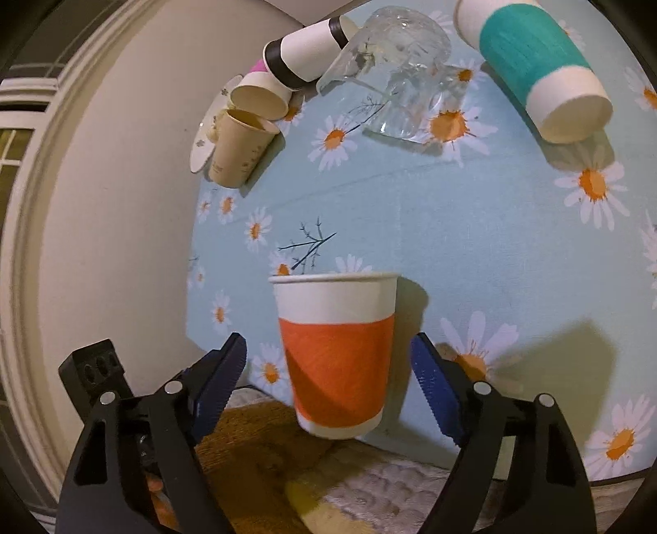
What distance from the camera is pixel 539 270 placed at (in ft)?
0.320

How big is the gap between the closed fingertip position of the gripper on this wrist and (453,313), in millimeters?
74

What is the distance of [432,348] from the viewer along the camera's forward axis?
9.7 cm

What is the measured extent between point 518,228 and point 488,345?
0.219 ft

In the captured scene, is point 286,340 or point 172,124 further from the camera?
point 172,124

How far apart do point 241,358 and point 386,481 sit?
0.434 meters

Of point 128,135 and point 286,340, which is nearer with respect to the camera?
point 286,340

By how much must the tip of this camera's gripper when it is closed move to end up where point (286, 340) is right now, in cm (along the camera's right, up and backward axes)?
(-2.2, 0.1, -0.1)

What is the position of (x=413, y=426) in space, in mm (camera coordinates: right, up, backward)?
(58, -101, -136)

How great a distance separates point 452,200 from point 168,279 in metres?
0.730

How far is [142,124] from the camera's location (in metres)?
0.517

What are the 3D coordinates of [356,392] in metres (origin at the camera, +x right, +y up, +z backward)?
(0.015, -0.060, -0.116)

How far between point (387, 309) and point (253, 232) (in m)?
0.207

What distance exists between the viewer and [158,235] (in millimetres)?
604

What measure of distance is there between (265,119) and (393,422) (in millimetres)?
337

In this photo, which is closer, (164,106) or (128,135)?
(128,135)

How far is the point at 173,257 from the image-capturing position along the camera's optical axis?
64.1 cm

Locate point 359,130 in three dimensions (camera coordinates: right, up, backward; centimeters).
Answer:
(2.9, 12.0, -18.8)

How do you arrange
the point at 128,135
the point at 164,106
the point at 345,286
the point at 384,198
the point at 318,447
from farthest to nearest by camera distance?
the point at 164,106 > the point at 128,135 > the point at 318,447 > the point at 384,198 > the point at 345,286

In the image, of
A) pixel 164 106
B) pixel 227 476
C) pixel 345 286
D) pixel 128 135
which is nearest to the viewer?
pixel 345 286

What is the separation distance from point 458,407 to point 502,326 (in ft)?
0.236

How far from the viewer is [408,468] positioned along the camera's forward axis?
351 mm

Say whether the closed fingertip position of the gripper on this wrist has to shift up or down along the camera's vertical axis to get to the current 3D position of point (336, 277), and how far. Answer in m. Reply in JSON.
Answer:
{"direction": "up", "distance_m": 0.034}

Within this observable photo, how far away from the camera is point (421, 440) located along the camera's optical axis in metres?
0.130

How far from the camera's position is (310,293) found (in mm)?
113

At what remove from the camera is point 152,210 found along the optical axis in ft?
1.917

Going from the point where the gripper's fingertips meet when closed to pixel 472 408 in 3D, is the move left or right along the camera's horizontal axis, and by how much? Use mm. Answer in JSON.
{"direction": "right", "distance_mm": 47}
